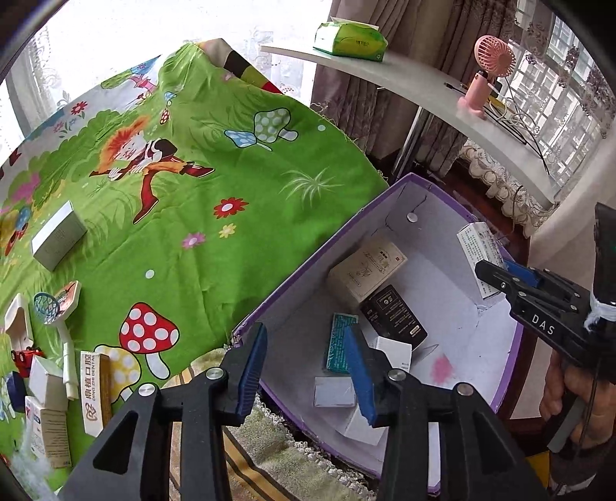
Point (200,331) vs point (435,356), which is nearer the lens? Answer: Point (200,331).
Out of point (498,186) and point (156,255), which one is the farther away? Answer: Point (498,186).
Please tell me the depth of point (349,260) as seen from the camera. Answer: Roughly 11.1 in.
